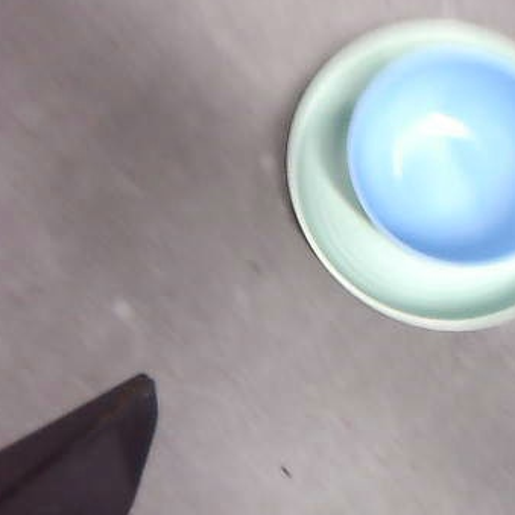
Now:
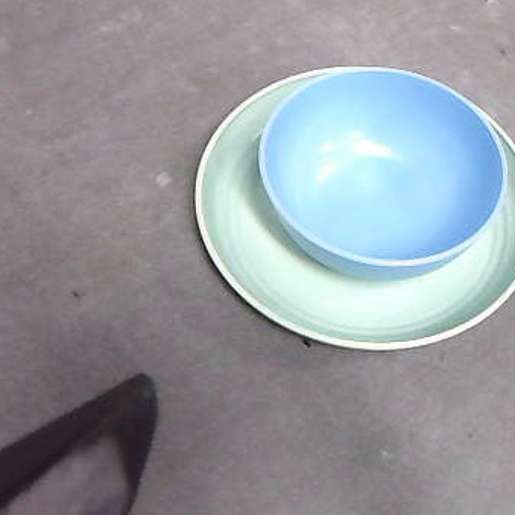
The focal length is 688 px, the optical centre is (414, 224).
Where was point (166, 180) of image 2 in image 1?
[126, 308]
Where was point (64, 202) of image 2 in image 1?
[32, 352]
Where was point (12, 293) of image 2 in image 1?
hidden
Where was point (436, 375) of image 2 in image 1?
[406, 483]
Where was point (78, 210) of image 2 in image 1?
[47, 358]
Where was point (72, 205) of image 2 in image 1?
[40, 354]
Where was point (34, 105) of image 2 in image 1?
out of view
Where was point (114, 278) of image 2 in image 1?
hidden
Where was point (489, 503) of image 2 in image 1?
out of view
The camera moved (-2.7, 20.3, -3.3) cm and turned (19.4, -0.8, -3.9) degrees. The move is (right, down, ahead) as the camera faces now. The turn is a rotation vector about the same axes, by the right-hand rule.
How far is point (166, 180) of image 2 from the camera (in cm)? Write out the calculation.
Match in image 1: (126, 308)
Lens distortion: small
With the camera's turn undone = (126, 308) rotated by (-19.4, 0.8, 3.9) degrees = (95, 541)
Disparity in y = 541 − 180 = 361 px
Pixels from centre = 541 − 224 = 317 px
Depth = (focal length × move down − pixels from centre × move ahead) ÷ disparity = (688 × 20.3 − 317 × (-3.3)) ÷ 361 = (13966.4 − (-1046.1)) ÷ 361 = 15012.5 ÷ 361 = 41.6 cm
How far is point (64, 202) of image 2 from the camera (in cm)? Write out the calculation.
Match in image 1: (32, 352)
Lens distortion: small
With the camera's turn undone = (32, 352) rotated by (-19.4, 0.8, 3.9) degrees = (-20, 586)
Disparity in y = 586 − 202 = 384 px
Pixels from centre = 586 − 224 = 362 px
Depth = (focal length × move down − pixels from centre × move ahead) ÷ disparity = (688 × 20.3 − 362 × (-3.3)) ÷ 384 = (13966.4 − (-1194.6)) ÷ 384 = 15161 ÷ 384 = 39.5 cm
